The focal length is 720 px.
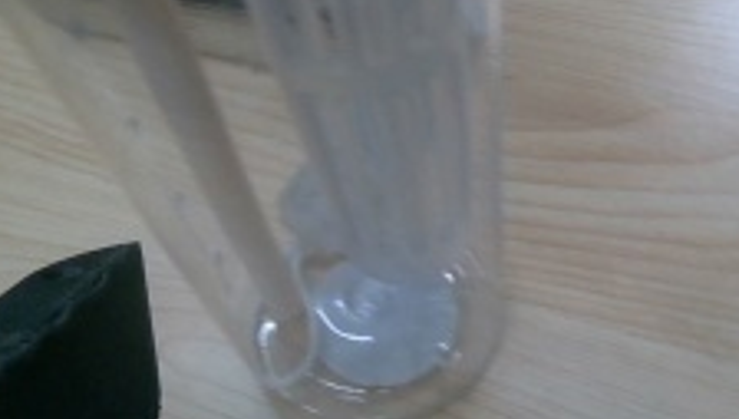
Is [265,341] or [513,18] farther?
[513,18]

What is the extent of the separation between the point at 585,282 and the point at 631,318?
0.054ft

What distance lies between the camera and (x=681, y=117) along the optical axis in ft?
0.747

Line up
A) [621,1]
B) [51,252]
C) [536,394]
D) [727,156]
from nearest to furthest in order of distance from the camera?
[536,394]
[727,156]
[51,252]
[621,1]

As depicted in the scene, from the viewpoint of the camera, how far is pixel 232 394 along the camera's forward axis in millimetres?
196

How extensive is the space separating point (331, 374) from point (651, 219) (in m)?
0.103

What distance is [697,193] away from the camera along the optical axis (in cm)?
20.8

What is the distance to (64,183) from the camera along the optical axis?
26.1 centimetres

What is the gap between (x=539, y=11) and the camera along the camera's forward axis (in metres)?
0.273

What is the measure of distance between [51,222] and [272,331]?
9.8cm

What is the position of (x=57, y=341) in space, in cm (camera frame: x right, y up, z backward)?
(-2.9, -1.3, -7.1)

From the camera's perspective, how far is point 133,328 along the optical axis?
3.32 inches

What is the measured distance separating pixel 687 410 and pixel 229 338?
0.123 m

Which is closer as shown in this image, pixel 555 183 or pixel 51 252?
pixel 555 183

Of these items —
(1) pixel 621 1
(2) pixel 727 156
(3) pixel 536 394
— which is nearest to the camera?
(3) pixel 536 394

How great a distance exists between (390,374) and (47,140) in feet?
0.549

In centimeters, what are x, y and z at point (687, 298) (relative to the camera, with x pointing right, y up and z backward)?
(8.7, -2.4, -18.8)

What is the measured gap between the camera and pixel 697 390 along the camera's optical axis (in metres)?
0.171

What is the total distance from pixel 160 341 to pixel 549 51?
0.541 feet

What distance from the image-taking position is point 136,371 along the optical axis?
0.278 feet

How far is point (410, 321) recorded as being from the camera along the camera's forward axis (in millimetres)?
196

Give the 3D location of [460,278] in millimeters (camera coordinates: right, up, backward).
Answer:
(26, -20, -202)

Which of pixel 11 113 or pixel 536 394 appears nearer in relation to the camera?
pixel 536 394
